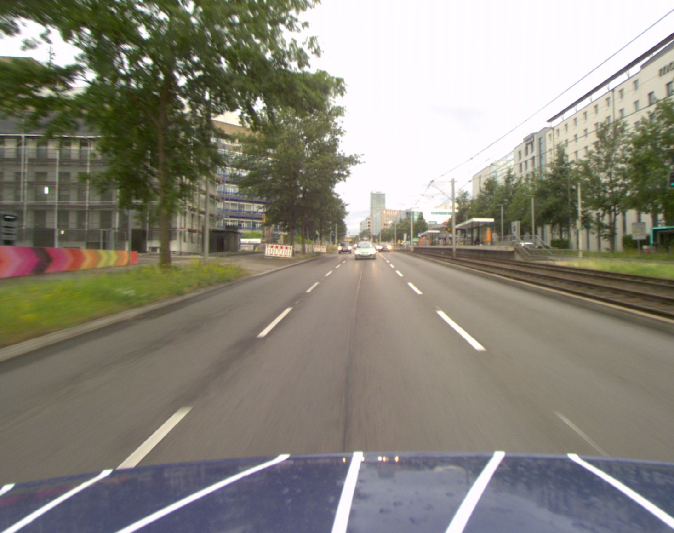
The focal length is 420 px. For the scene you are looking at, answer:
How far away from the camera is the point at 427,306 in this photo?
33.2 ft

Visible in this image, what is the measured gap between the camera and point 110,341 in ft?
25.1

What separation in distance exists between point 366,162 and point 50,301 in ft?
103

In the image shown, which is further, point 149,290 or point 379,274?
point 379,274

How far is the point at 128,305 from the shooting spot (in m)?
10.0

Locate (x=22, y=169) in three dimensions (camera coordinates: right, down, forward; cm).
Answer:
(-2732, -858, 3776)

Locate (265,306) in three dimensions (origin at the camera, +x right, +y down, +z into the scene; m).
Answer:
(-1.83, 1.03, 11.10)

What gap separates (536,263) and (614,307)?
699 inches

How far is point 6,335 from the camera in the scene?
21.7 ft

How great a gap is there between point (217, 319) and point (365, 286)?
651 cm

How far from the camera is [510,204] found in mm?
71708

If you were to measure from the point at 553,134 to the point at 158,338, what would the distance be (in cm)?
8064

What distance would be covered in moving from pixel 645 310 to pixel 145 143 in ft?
54.7

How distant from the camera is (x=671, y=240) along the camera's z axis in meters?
43.5

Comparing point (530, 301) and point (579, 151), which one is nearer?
point (530, 301)

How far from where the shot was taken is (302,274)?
2071 cm

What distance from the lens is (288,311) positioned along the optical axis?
403 inches

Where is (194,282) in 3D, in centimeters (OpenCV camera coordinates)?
(-458, 49, 1392)

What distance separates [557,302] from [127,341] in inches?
357

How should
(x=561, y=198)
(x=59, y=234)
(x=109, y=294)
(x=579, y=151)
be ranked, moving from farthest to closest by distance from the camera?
(x=579, y=151) > (x=561, y=198) > (x=59, y=234) > (x=109, y=294)

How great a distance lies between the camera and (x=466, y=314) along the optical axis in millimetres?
8951

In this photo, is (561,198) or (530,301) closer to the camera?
(530,301)

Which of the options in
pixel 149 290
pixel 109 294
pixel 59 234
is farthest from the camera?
pixel 59 234
